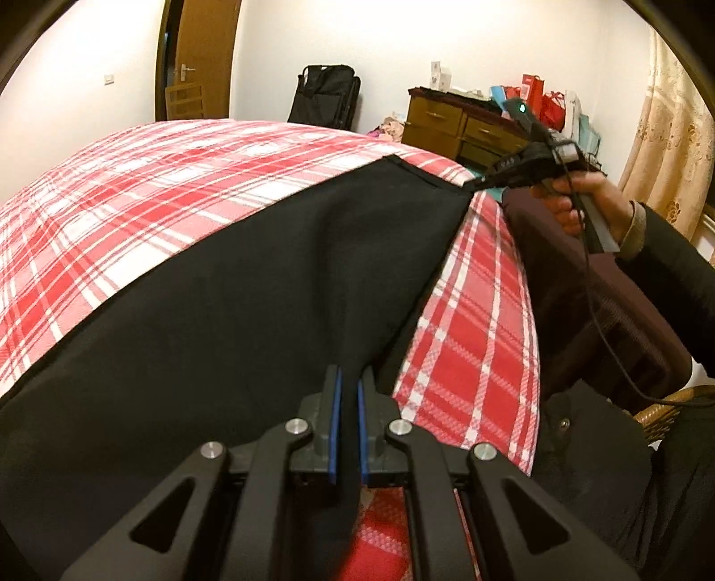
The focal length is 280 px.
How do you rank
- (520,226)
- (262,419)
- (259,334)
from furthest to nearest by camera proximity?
(520,226)
(259,334)
(262,419)

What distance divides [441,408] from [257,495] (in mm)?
112

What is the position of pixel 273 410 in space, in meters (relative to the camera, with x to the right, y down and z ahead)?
(-0.033, 0.046, 0.109)

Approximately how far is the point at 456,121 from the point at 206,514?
63.84 inches

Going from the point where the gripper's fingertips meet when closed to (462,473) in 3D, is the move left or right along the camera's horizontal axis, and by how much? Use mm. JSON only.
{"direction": "right", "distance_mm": 31}

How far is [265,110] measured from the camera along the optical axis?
2058 mm

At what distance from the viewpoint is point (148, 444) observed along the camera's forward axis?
0.274ft

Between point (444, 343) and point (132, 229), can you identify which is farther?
point (132, 229)

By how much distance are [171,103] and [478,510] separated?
2.502m

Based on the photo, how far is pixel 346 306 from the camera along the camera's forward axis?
15.9 cm

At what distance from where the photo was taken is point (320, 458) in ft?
0.217

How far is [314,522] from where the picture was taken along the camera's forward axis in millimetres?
83

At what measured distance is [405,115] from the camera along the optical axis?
163.7cm

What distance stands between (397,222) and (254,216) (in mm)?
126

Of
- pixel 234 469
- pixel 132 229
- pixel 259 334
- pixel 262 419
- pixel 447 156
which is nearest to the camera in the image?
pixel 234 469

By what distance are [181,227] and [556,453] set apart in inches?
13.36

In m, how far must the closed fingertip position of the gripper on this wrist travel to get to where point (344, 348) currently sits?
0.014

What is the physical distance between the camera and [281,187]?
279 millimetres

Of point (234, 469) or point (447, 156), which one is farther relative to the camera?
point (447, 156)

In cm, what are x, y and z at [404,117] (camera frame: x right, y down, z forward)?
(40.8, -138.7, 165.5)

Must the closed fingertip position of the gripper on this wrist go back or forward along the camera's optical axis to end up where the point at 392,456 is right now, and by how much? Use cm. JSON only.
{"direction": "back", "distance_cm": 6.3}

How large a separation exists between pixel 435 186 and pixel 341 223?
20.0cm

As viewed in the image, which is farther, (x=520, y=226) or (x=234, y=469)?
(x=520, y=226)

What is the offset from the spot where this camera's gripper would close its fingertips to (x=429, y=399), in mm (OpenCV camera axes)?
(43, 17, 6)

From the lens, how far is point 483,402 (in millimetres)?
144

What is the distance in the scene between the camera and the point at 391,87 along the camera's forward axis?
1526 millimetres

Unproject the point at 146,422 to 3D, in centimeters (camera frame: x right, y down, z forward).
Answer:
(-9.1, 5.3, 8.9)
